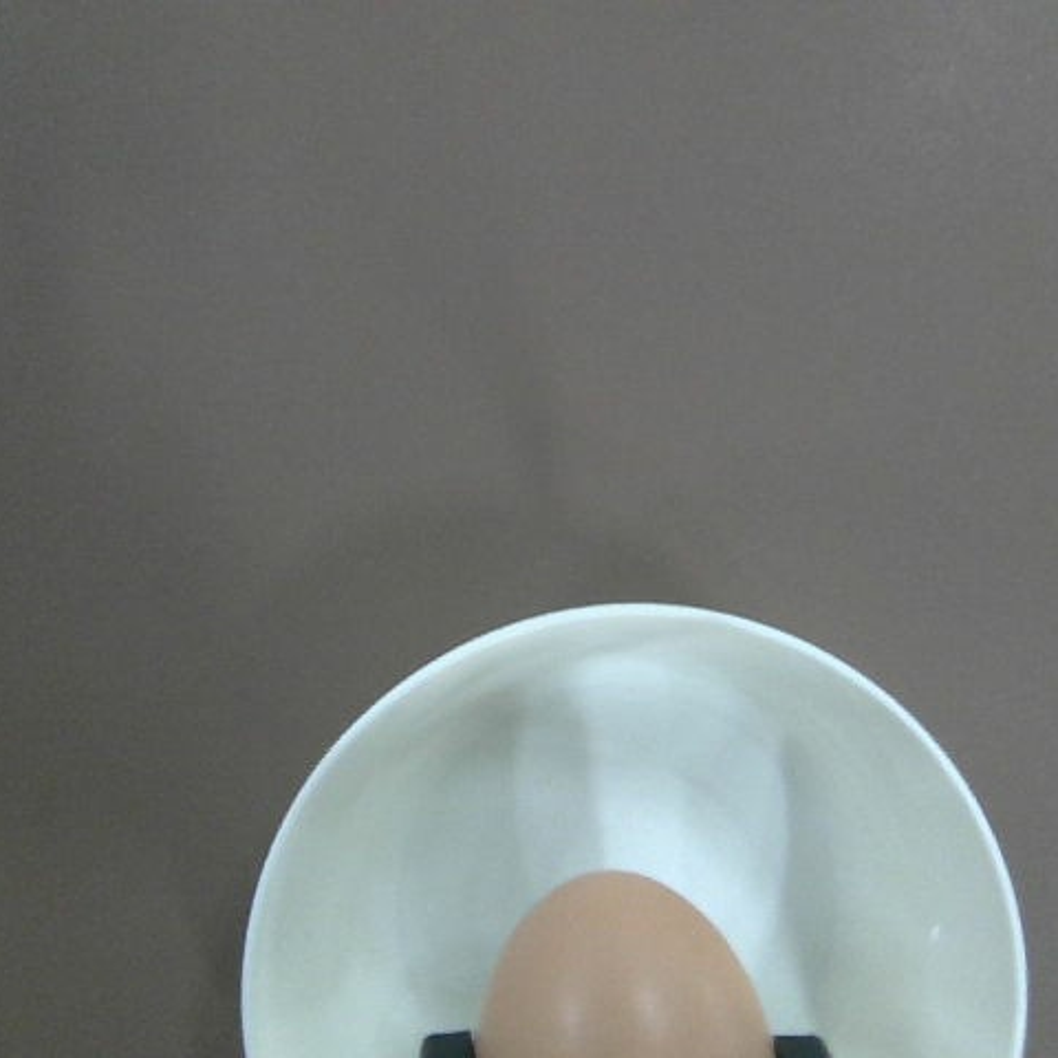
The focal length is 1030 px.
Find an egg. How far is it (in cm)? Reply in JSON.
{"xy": [611, 970], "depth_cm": 15.3}
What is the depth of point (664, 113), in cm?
21.1
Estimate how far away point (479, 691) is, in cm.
18.9
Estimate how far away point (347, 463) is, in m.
0.207
